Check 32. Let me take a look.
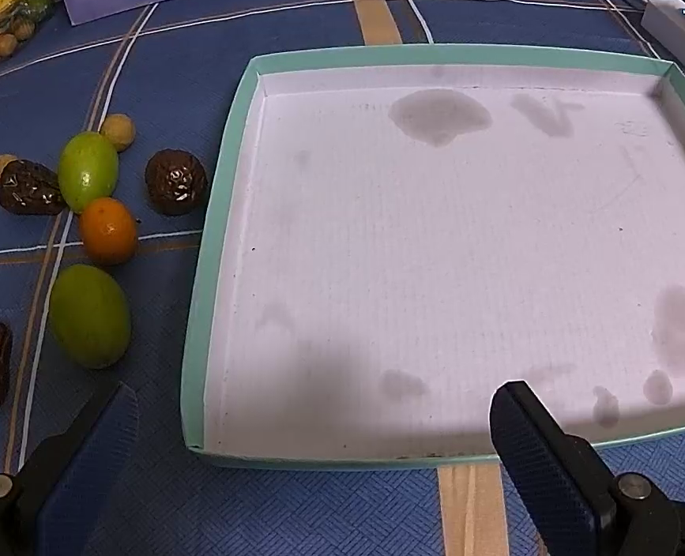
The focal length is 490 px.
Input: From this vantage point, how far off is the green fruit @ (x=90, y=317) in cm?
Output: 19.0 cm
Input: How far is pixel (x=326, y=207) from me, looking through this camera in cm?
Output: 24.3 cm
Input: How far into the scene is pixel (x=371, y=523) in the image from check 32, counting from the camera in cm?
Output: 16.9 cm
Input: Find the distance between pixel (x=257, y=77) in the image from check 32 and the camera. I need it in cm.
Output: 27.7 cm
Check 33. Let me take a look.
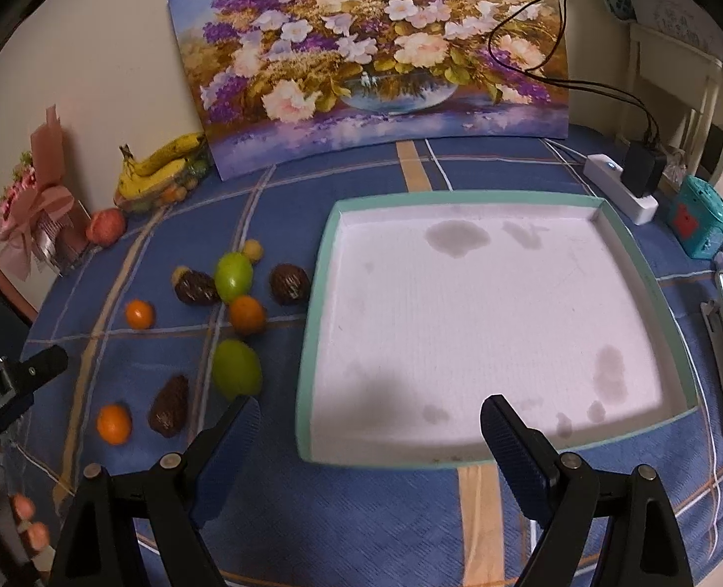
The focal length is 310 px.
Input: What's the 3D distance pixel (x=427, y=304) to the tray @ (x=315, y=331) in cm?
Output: 8.8 cm
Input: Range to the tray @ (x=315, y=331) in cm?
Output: 20.9 cm
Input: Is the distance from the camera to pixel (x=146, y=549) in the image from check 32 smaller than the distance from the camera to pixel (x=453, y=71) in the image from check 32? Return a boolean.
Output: True
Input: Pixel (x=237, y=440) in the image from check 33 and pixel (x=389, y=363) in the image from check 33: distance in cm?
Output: 13.8 cm
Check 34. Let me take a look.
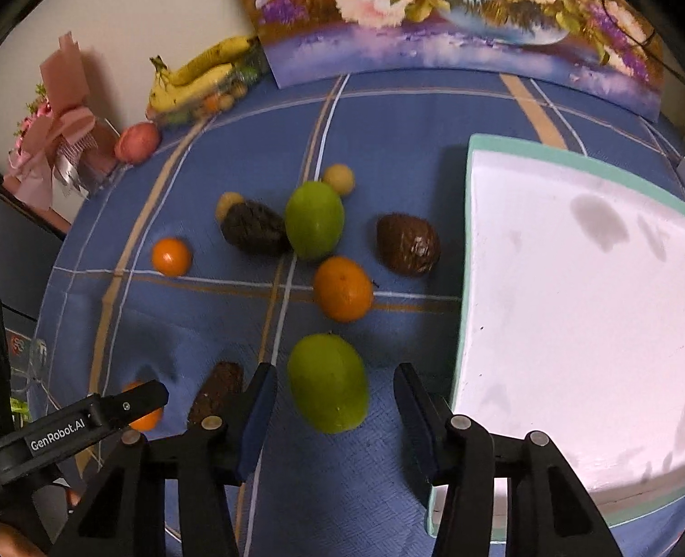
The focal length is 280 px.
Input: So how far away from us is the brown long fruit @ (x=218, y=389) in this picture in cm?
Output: 14.2 cm
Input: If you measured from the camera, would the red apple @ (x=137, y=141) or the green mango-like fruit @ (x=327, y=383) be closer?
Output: The green mango-like fruit
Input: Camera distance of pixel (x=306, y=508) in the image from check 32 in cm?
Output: 17.4 cm
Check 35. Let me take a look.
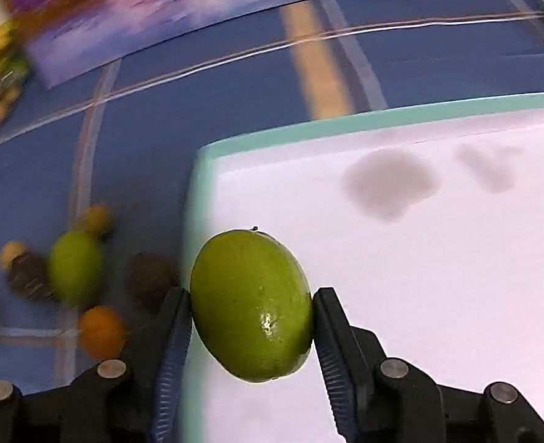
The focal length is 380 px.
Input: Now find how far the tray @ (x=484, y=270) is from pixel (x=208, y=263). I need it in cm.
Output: 15.8 cm
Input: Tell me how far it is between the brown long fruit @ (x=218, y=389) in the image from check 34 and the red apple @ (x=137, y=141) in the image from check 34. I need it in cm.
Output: 43.1 cm
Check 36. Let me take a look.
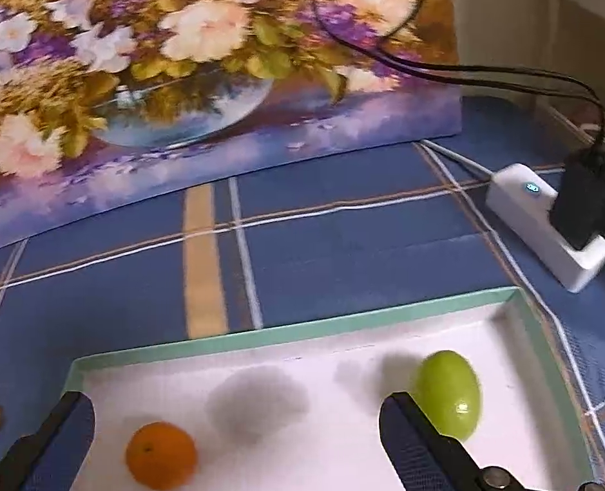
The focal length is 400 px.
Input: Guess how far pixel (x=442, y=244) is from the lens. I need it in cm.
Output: 29.2 cm
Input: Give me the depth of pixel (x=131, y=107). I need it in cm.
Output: 31.3 cm
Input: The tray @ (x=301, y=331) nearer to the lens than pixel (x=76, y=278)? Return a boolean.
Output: True
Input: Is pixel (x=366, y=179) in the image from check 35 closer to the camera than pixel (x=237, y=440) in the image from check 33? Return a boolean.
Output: False
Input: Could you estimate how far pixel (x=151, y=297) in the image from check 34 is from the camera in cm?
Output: 21.3 cm
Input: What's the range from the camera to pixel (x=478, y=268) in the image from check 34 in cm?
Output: 14.9 cm
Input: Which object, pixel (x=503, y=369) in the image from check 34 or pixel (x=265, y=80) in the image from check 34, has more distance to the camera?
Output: Pixel (x=265, y=80) in the image from check 34
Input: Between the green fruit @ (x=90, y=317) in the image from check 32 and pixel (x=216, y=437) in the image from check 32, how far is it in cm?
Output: 7.5 cm
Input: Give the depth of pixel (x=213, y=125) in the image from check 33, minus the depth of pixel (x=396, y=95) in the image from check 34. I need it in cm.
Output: 14.8 cm
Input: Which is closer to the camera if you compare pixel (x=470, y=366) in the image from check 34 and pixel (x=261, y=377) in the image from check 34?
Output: Pixel (x=261, y=377) in the image from check 34
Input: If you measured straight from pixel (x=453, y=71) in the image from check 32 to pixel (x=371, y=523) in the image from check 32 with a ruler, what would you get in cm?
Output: 25.1 cm
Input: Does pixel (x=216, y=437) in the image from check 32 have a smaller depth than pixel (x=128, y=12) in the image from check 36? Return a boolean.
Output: True
